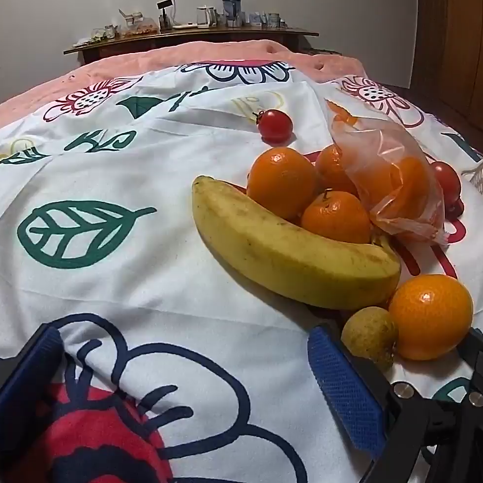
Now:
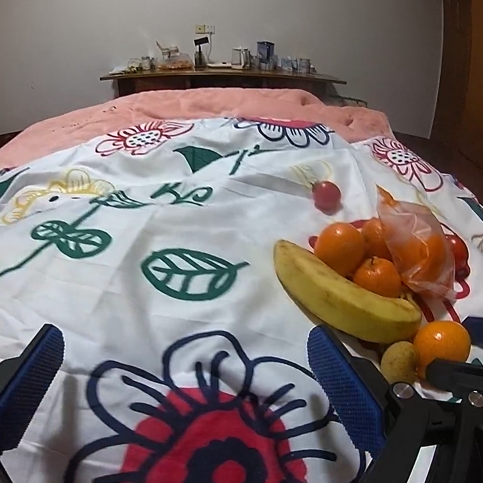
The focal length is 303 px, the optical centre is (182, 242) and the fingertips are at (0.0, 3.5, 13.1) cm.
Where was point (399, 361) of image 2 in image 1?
[365, 338]
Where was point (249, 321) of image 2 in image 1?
[134, 293]
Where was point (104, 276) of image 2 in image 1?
out of view
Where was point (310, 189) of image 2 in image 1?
[255, 121]
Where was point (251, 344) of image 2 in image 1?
[133, 326]
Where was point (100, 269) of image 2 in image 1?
out of view
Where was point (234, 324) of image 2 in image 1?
[111, 300]
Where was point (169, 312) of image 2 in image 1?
[38, 287]
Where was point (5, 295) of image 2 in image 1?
out of view
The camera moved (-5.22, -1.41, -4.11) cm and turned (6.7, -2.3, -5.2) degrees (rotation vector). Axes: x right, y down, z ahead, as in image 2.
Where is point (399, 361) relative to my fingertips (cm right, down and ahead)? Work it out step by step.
In image 1: (365, 338)
Lens distortion: too large to triangulate
Depth ≈ 12.6 cm
Right of the camera ≈ 12.0 cm
Down from the camera ≈ 6.6 cm
Offset = (right, down, depth) - fingertips = (12.0, 6.6, 12.6) - (0.0, 3.5, 13.1) = (12.0, 3.1, -0.5) cm
Between the fingers? no
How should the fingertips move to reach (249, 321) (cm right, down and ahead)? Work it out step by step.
In image 1: (134, 293)
Lens distortion: small
With the camera's turn undone = (134, 293) rotated by (-6.7, 2.3, 5.2) degrees = (139, 326)
Disparity in x = 139 - 249 = -110 px
Pixels from centre = 139 - 182 = -43 px
Depth = (focal length × move right - pixels from centre × move ahead) / disparity = (303 × (-5.22) - (-43) × (-4.11)) / (-110) = (-1581.66 - 176.73) / (-110) = -1758.39 / (-110) = 16.0 cm
Right of the camera ≈ 3.7 cm
Down from the camera ≈ 4.4 cm
Offset = (right, down, depth) - fingertips = (3.7, 4.4, 16.0) - (0.0, 3.5, 13.1) = (3.7, 0.9, 2.9) cm
Between the fingers? no
